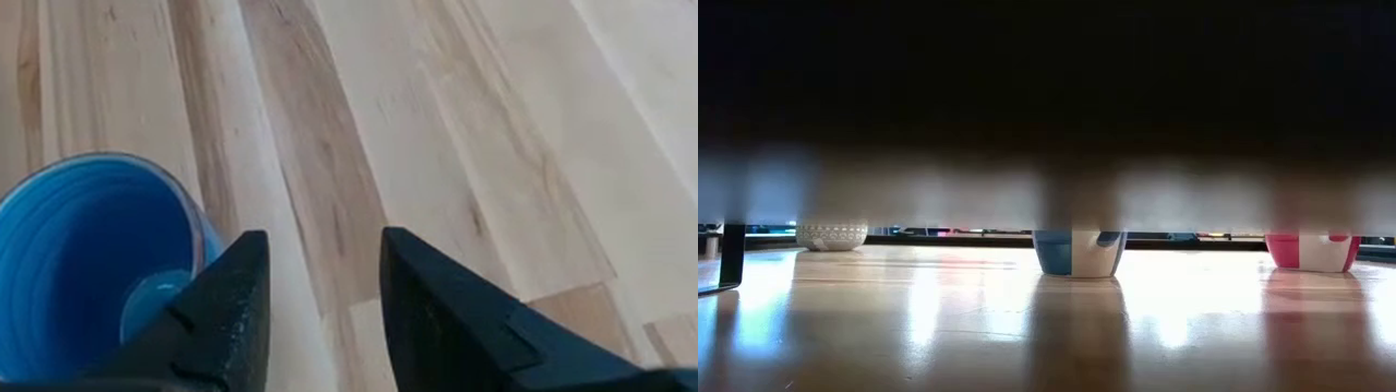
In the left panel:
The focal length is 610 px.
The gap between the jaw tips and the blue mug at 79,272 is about 0.182 metres.
